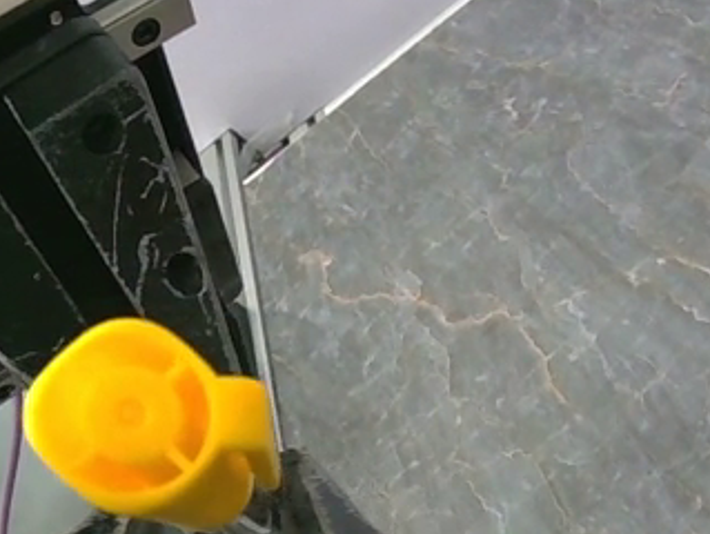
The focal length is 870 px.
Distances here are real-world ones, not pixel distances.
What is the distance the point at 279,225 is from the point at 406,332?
18.5 centimetres

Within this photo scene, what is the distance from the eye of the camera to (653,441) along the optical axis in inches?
17.09

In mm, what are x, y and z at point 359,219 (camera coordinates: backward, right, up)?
(-651, 2, 34)

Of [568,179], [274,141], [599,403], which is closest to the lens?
[599,403]

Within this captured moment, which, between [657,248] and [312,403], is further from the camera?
[312,403]

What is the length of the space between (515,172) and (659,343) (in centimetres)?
16.4

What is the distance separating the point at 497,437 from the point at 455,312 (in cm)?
9.2

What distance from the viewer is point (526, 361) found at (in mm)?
501

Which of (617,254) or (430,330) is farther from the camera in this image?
(430,330)

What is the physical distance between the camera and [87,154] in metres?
0.15

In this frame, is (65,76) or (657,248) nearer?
(65,76)

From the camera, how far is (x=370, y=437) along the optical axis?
1.774 feet

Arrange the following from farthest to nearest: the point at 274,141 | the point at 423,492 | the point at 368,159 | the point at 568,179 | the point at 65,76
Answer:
the point at 274,141 > the point at 368,159 > the point at 568,179 > the point at 423,492 > the point at 65,76

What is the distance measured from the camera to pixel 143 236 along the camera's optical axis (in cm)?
15.9

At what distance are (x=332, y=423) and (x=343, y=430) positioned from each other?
11 millimetres

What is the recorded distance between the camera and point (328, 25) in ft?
2.55

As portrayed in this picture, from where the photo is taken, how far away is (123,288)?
0.16 metres

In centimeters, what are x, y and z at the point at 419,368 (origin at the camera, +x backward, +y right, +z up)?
(-54.6, 3.9, -6.3)

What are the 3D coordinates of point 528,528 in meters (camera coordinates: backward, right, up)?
(-0.448, 0.088, -0.134)

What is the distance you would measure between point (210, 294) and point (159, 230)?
0.02 metres

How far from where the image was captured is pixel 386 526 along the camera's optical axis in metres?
0.50

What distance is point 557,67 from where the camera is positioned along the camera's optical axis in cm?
60.5

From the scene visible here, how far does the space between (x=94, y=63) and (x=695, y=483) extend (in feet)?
1.18
